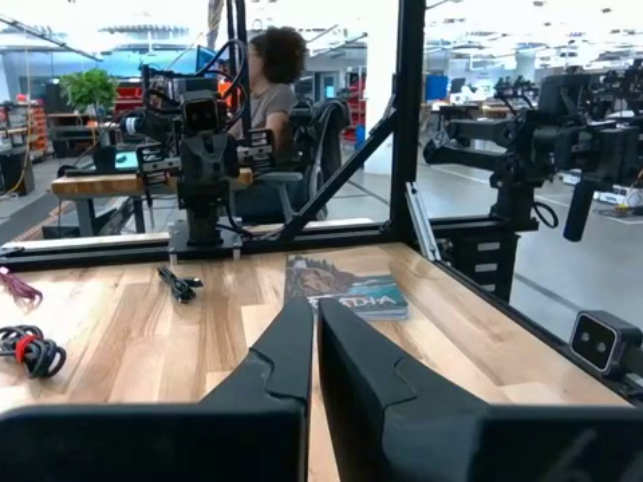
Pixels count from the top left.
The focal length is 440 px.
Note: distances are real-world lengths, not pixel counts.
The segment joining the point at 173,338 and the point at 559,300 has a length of 255.0 centimeters.
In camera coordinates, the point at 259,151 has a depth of 63.0 centimeters.
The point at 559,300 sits 253.7 centimeters from the camera.
